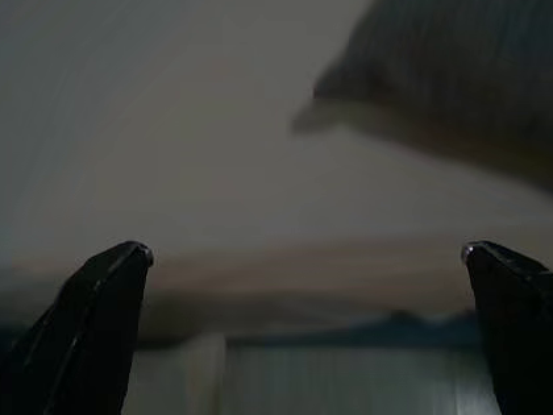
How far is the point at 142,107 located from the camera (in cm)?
38.4

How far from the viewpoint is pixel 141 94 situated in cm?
39.0

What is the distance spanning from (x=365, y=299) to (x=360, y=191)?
0.075 m

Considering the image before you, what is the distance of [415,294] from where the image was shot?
1.110 ft

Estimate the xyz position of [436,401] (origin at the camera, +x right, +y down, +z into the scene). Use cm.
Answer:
(20.2, 24.5, 68.0)

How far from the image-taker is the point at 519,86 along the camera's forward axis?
24.0 cm

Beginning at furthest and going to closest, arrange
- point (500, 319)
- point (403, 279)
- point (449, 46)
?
point (403, 279), point (449, 46), point (500, 319)

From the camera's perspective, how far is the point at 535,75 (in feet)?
0.770

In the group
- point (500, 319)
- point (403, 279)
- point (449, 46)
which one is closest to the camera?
point (500, 319)

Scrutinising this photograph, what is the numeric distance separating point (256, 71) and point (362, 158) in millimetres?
103

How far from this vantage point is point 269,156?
0.343 meters

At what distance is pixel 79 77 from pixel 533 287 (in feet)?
1.310

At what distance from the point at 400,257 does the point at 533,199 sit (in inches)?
3.11

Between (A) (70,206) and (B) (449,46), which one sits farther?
(A) (70,206)

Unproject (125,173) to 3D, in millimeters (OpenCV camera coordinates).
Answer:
(-103, -23, 364)

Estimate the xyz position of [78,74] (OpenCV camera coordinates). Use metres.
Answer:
(-0.156, -0.105, 0.416)

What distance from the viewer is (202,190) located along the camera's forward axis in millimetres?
346

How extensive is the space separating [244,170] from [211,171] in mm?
22

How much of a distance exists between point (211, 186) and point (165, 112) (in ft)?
0.237

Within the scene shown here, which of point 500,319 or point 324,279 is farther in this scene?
point 324,279

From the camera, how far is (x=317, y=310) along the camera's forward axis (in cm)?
37.3

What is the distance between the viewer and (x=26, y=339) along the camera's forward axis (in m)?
0.076
